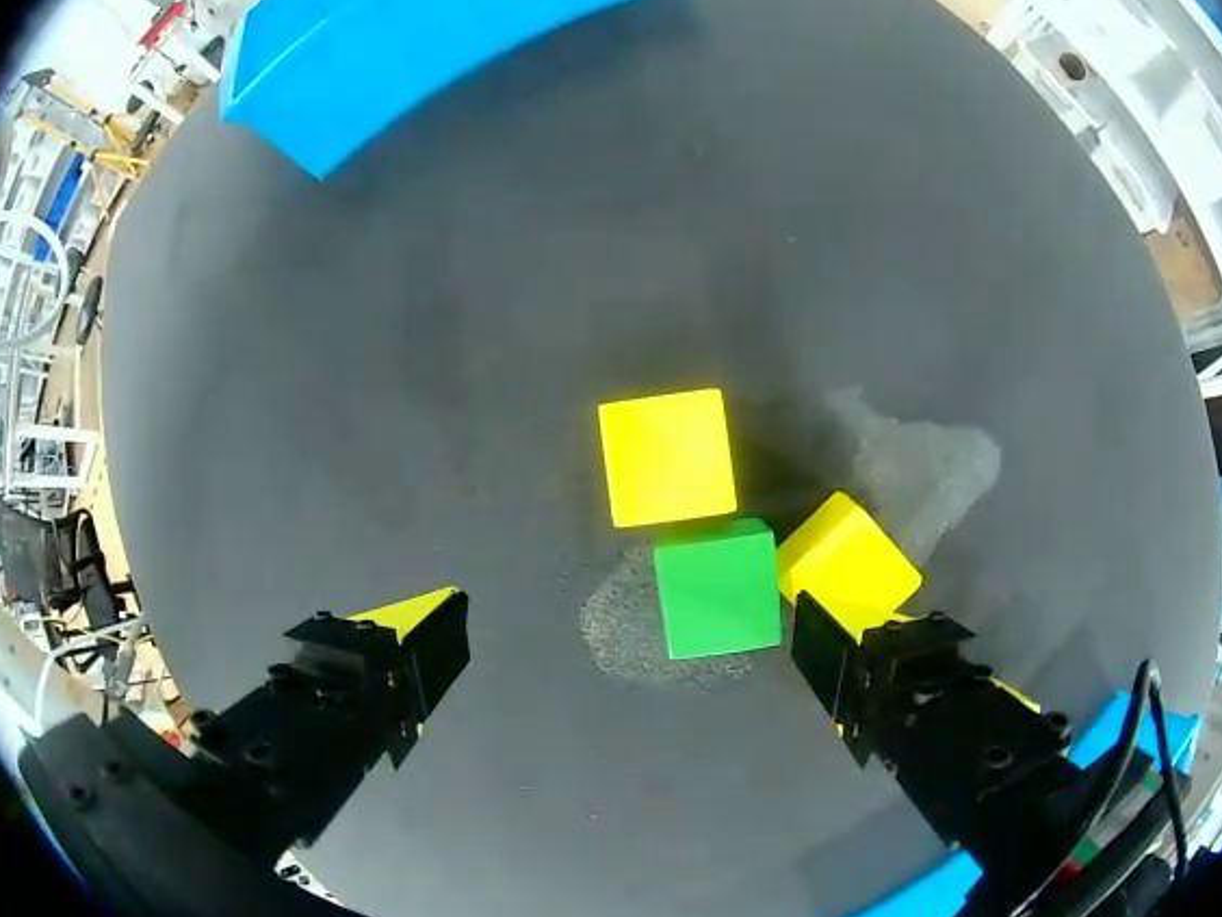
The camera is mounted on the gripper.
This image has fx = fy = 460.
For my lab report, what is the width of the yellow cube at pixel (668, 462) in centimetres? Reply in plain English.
The real width of the yellow cube at pixel (668, 462) is roughly 2.9 cm.

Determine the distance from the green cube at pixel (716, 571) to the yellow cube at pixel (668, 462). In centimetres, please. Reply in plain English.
The actual distance between the green cube at pixel (716, 571) and the yellow cube at pixel (668, 462) is close to 2.7 cm.

